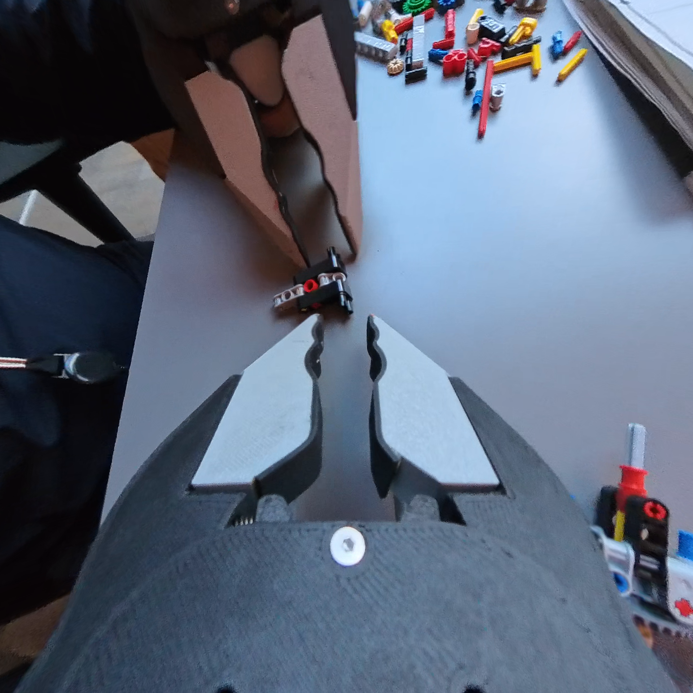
Prompt: Looking at this photo, what's the depth of the spot at pixel [422, 453]? Answer in cm.
Response: 7.0 centimeters

Prompt: Looking at this photo, what's the depth of the spot at pixel [13, 346]? Answer in cm.
Response: 20.6 centimeters

Prompt: Looking at this photo, what's the depth of the spot at pixel [54, 179]? Answer in cm.
Response: 36.7 centimeters

Prompt: Looking at this photo, what's the depth of the spot at pixel [456, 449]? Answer in cm.
Response: 7.1 centimeters

Prompt: Looking at this photo, what's the depth of the spot at pixel [316, 239]? Answer in cm.
Response: 19.2 centimeters

Prompt: Looking at this photo, what's the depth of the spot at pixel [632, 125]? Answer in cm.
Response: 16.3 centimeters

Prompt: What depth would a depth sensor at the camera report for the spot at pixel [521, 43]? Answer in cm.
Response: 19.2 centimeters

